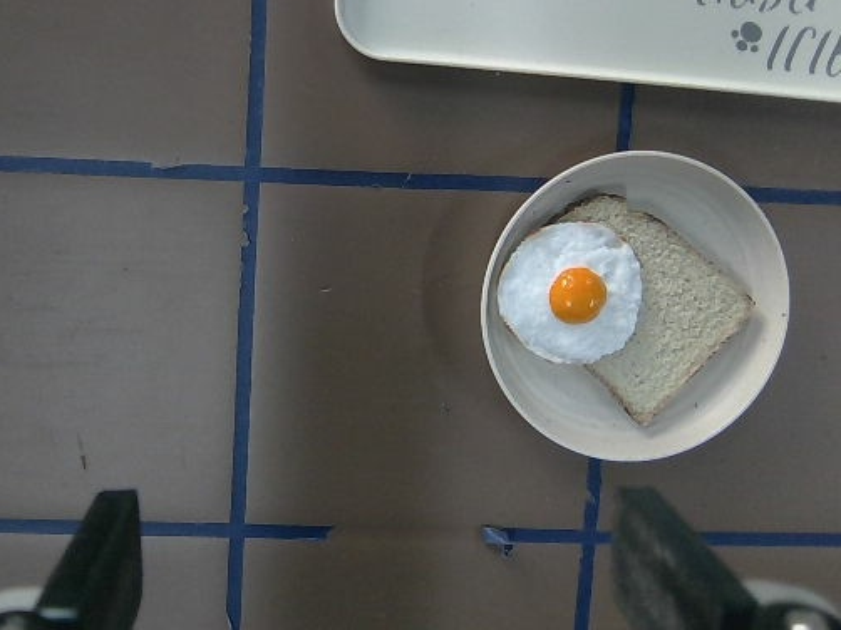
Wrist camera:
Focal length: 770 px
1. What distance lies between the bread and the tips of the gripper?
0.412 m away.
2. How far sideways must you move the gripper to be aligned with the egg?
About 0.149 m right.
